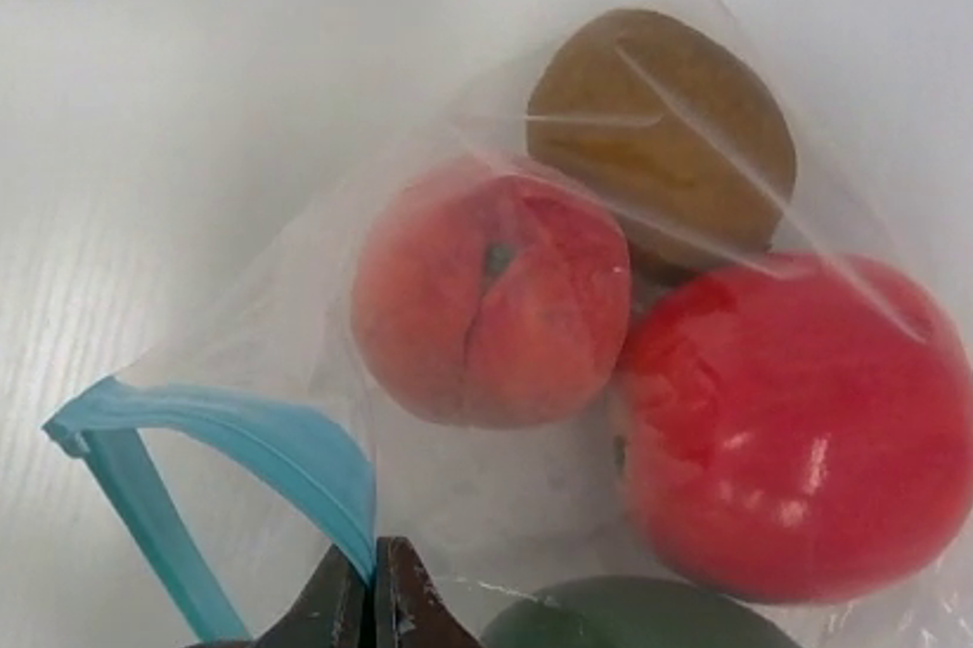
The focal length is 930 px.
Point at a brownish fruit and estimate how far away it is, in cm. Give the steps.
Pixel: (645, 109)
Edge pixels: (603, 202), (748, 69)
Size in pixels = √((748 - 603)² + (202 - 69)²) = 197 px
Actual size ≈ 4.6 cm
Distance = focal length × actual size / size in pixels = 930 × 4.6 / 197 = 21.7 cm
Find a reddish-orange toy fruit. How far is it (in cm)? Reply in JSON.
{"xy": [493, 282], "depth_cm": 20.5}
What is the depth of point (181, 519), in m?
0.28
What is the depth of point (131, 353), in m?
0.28
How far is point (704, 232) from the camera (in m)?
0.22
